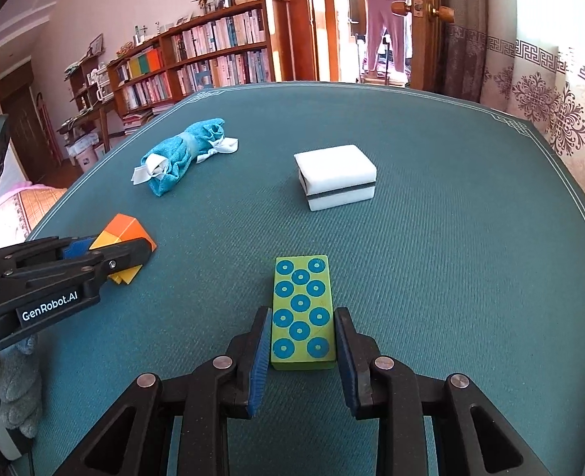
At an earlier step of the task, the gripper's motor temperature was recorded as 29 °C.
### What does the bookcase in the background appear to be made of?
The bookcase appears to be made of wood.

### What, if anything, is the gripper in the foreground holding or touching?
The gripper's two black fingers are positioned around a green block with blue circular markings.

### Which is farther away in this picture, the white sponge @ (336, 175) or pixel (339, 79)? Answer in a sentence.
Between the white sponge @ (336, 175) and pixel (339, 79), the one lying at greater depth is pixel (339, 79).

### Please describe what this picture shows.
The picture shows black robotic grippers at a dark green table bearing a green block with blue circles, a white block with a dark stripe, an orange and yellow block and a blue wrapped item, with bookshelves and a patterned curtain in the background.

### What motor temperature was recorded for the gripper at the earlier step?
29 °C

